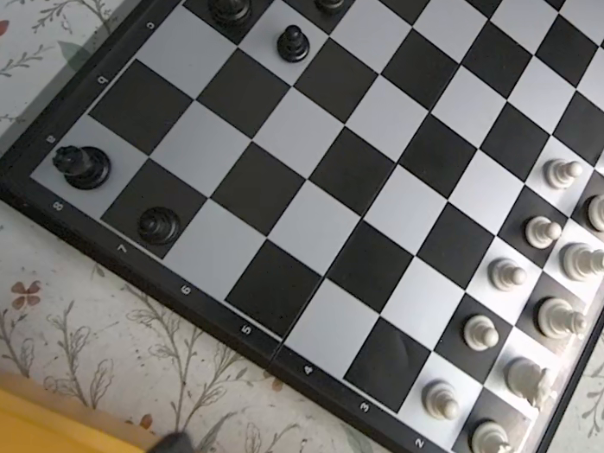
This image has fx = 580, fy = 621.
Question: How far apart are the spot at pixel (544, 347) and the spot at pixel (232, 412) in real space, point to point? [cm] Tell me briefly.
Answer: Around 15.6 centimetres, point to point.

Question: Tell me the distance between the spot at pixel (28, 300) and the spot at pixel (57, 47). [cm] Tell me briefly.
Answer: They're about 11.0 centimetres apart.

Question: I need the actual distance from the spot at pixel (355, 410) to the spot at pixel (518, 305), not the on-screen one. [cm] Tell me briefly.
Answer: It's about 9.4 centimetres.

Question: Range to the spot at pixel (544, 347)? [cm] Tell me briefly.
Answer: Depth: 29.8 centimetres.

